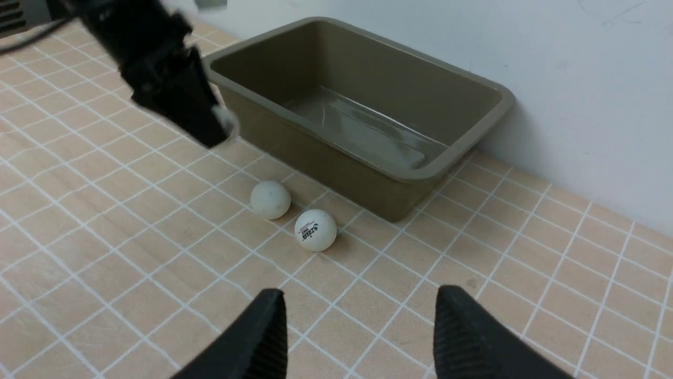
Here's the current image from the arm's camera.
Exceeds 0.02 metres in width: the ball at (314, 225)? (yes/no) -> Yes.
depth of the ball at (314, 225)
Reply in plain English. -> Depth: 0.439 metres.
